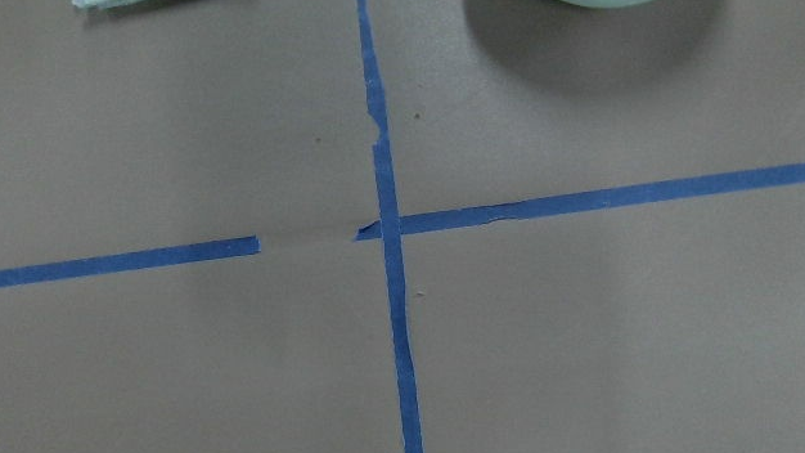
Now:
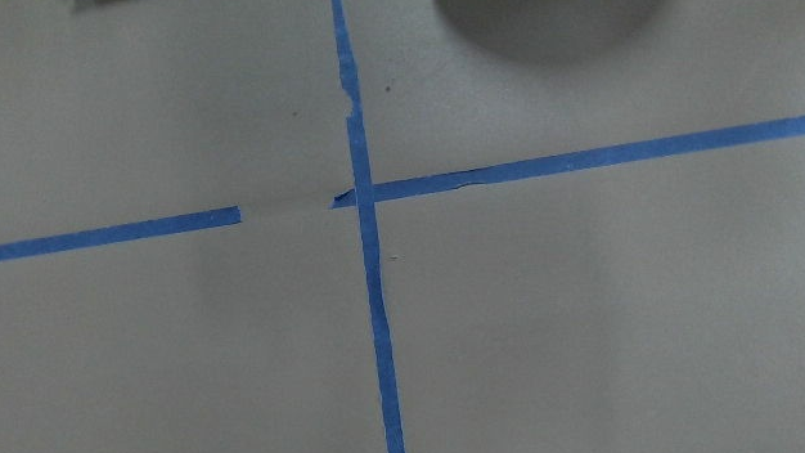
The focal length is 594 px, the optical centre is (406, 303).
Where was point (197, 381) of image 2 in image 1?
[209, 419]
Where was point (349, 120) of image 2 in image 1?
[375, 148]
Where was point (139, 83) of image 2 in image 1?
[154, 103]
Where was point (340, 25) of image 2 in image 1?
[367, 47]
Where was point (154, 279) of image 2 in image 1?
[167, 311]
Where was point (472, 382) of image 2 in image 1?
[500, 428]
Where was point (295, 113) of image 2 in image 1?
[318, 140]
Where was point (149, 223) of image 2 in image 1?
[162, 251]
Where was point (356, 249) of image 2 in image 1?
[381, 284]
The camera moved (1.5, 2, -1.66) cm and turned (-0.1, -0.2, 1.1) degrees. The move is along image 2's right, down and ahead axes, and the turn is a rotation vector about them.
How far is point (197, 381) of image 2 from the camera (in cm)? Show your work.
In image 1: (209, 419)
Lens distortion: small
Corrected for the turn = (209, 419) rotated by (0.1, 0.2, -1.1) degrees = (214, 422)
Disparity in y = 422 − 381 = 41 px
Pixels from centre = 422 − 303 = 119 px
Depth = (focal length × move down − pixels from centre × move ahead) / disparity = (594 × 2 − 119 × (-1.66)) / 41 = (1188 − (-197.54)) / 41 = 1385.54 / 41 = 33.8 cm
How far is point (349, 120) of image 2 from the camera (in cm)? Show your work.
In image 1: (375, 148)
Lens distortion: small
Corrected for the turn = (375, 148) rotated by (0.1, 0.2, -1.1) degrees = (374, 148)
Disparity in y = 148 − 120 = 28 px
Pixels from centre = 148 − 303 = -155 px
Depth = (focal length × move down − pixels from centre × move ahead) / disparity = (594 × 2 − (-155) × (-1.66)) / 28 = (1188 − 257.3) / 28 = 930.7 / 28 = 33.2 cm
